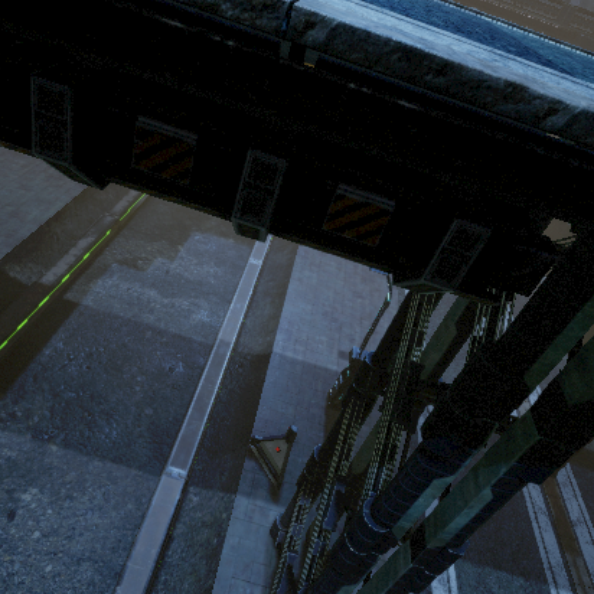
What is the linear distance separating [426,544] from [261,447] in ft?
26.5

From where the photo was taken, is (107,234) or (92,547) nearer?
(92,547)

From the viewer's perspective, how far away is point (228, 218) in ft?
11.5

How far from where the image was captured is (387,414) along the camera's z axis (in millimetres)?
6628

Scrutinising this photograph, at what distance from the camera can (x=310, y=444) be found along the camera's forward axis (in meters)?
14.6

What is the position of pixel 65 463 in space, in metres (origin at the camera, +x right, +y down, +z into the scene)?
(-6.23, 4.36, 13.33)

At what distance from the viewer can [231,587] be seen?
11446mm

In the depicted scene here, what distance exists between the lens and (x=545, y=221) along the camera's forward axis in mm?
5972

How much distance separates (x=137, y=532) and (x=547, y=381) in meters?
16.6

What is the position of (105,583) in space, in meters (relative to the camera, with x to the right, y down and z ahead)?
(-4.40, 6.48, 11.79)

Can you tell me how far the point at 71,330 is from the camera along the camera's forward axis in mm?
16342

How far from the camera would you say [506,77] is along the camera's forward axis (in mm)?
1498

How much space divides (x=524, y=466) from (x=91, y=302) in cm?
1605

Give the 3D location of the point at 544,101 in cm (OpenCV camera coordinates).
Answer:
(86, -68, 151)

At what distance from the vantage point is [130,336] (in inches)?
664

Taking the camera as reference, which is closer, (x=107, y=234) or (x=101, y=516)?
(x=101, y=516)

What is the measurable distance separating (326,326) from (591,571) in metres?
10.8

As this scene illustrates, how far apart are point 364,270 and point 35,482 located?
1493 centimetres

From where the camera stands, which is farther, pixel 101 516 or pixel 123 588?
pixel 101 516

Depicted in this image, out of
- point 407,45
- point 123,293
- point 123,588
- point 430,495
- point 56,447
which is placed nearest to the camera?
point 407,45

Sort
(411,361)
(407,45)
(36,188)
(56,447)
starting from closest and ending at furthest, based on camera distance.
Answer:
(407,45)
(411,361)
(56,447)
(36,188)

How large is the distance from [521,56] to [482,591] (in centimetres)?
1422

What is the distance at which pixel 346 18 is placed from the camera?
1.50m
